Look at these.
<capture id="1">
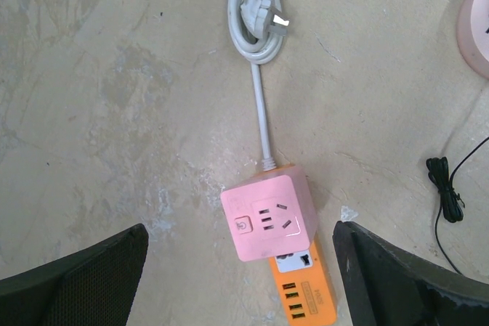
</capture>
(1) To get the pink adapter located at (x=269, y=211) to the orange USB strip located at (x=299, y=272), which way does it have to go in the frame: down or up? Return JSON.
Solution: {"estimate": "down"}
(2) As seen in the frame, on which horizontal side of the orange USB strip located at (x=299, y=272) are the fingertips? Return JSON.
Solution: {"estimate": "left"}
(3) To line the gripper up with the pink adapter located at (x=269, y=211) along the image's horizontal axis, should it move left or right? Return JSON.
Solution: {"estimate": "right"}
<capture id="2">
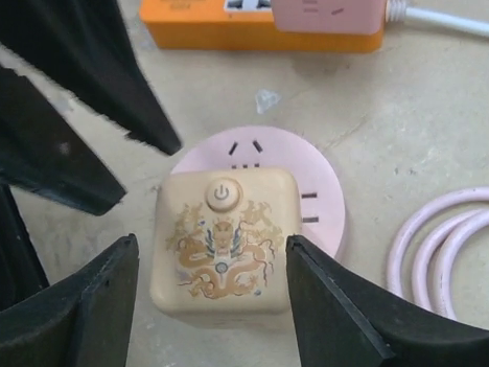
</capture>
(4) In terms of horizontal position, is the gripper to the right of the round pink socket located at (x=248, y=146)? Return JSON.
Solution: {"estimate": false}
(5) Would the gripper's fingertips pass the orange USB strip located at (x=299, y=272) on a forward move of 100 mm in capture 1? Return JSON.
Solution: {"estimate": true}
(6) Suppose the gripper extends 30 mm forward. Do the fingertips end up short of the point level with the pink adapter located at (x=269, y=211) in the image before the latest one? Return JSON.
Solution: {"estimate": true}
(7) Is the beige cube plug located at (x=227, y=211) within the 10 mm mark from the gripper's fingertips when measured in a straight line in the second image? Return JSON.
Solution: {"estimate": false}
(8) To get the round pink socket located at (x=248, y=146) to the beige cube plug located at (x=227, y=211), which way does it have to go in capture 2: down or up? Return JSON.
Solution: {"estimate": "down"}
